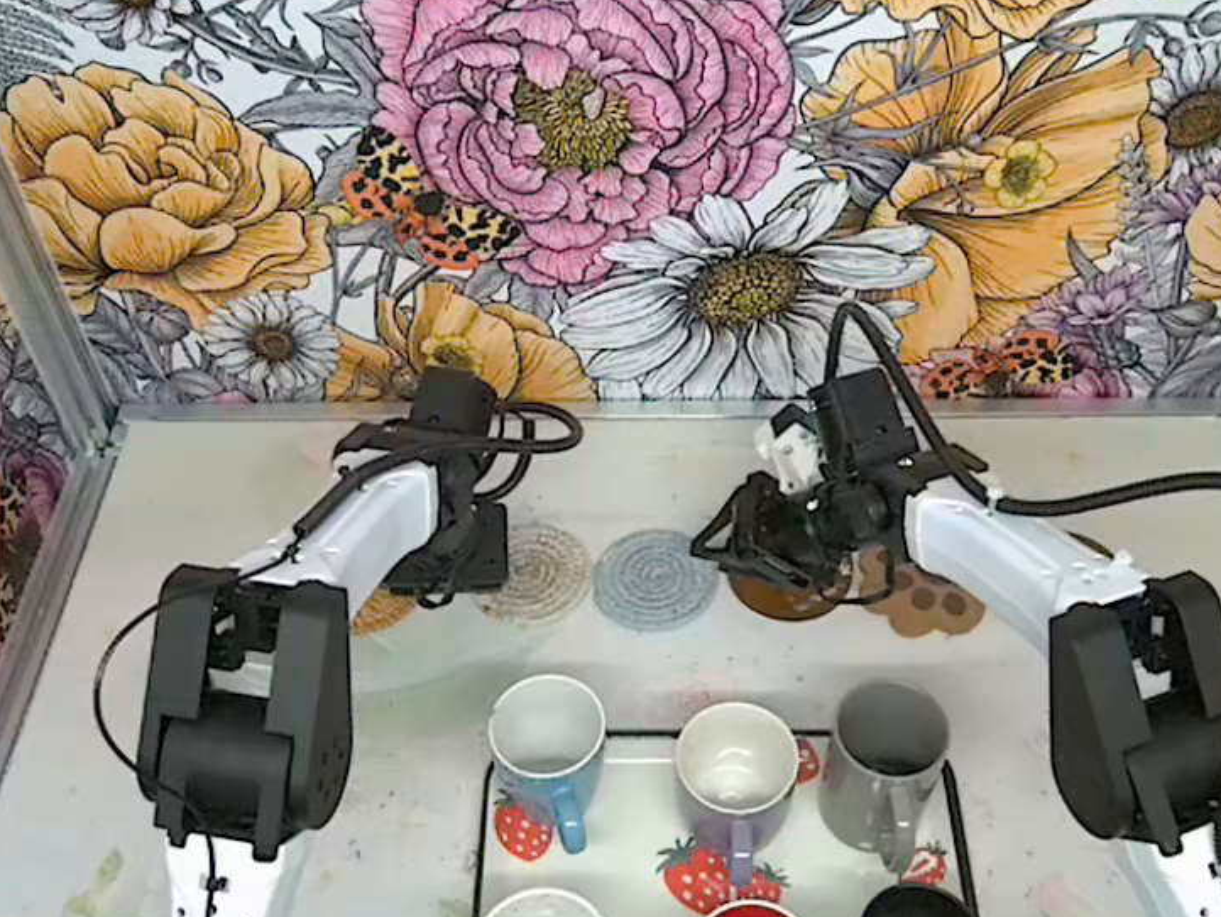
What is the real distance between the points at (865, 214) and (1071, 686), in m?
0.566
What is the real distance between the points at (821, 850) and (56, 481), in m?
0.806
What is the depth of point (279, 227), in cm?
112.7
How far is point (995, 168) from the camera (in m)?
1.091
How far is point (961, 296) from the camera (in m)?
1.195
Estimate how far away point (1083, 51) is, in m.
1.016
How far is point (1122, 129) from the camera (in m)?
1.066
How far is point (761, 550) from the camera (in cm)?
99.1
